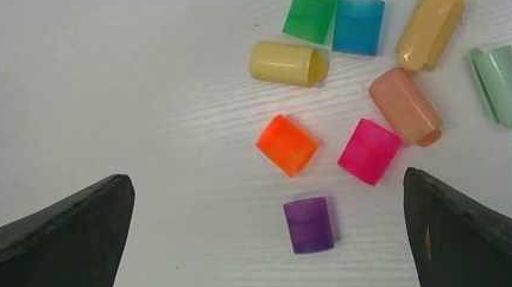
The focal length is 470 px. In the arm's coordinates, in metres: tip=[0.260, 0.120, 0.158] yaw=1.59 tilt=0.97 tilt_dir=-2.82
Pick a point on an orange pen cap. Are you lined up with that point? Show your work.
Orange pen cap: at (397, 96)
Where the gripper would land if lowered straight down: (364, 162)
Error right in the image ≈ 0.021 m
Error up in the image ≈ 0.035 m
Image right, in the arm's axes = (cos(yaw), sin(yaw)) = (cos(1.59), sin(1.59)) = (-0.019, 1.000)
Image up, in the arm's axes = (-sin(yaw), cos(yaw)) = (-1.000, -0.019)
Move = error right × image right + error up × image up = 0.021 × (-0.019, 1.000) + 0.035 × (-1.000, -0.019) = (-0.035, 0.020) m
Target = tip + move = (0.260, 0.120) + (-0.035, 0.020) = (0.225, 0.140) m
Distance to move = √((-0.035)² + 0.020²) = 0.040 m
Lined up (within 0.02 m)? 0.040 ≥ 0.02, so no
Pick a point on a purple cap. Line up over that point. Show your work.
Purple cap: at (308, 219)
Where the gripper would land if lowered straight down: (364, 162)
Error right in the image ≈ -0.035 m
Error up in the image ≈ -0.034 m
Image right, in the arm's axes = (cos(yaw), sin(yaw)) = (cos(1.59), sin(1.59)) = (-0.019, 1.000)
Image up, in the arm's axes = (-sin(yaw), cos(yaw)) = (-1.000, -0.019)
Move = error right × image right + error up × image up = -0.035 × (-0.019, 1.000) + (-0.034) × (-1.000, -0.019) = (0.035, -0.034) m
Target = tip + move = (0.260, 0.120) + (0.035, -0.034) = (0.295, 0.086) m
Distance to move = √(0.035² + (-0.034)²) = 0.049 m
Lined up before the move (within 0.02 m)? 0.049 ≥ 0.02, so no
